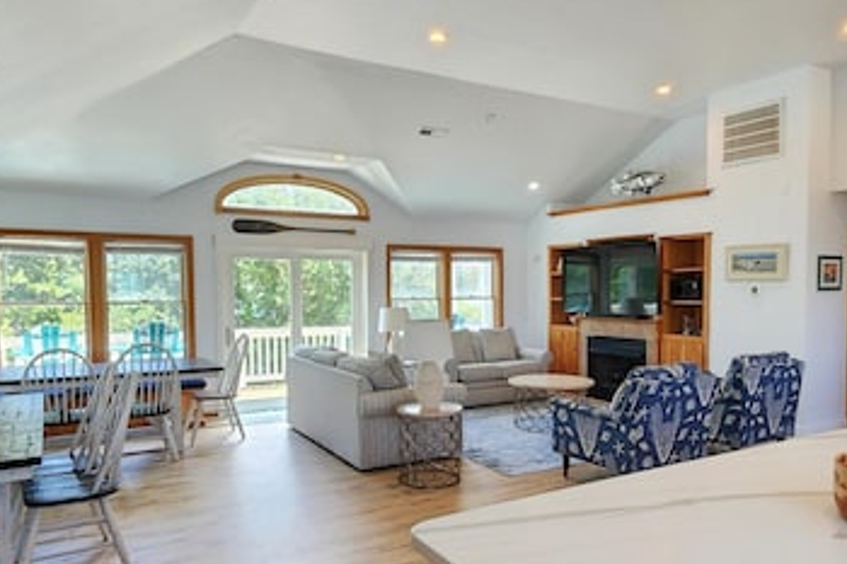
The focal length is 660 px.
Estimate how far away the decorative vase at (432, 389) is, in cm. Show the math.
Endpoints: (432, 360), (428, 412)
True size ≈ 38.0 cm
Size in pixels = √((432 - 428)² + (412 - 360)²) = 52 px
Distance from the camera = focal length × true size / size in pixels = 660 × 38.0 / 52 = 482.3 cm
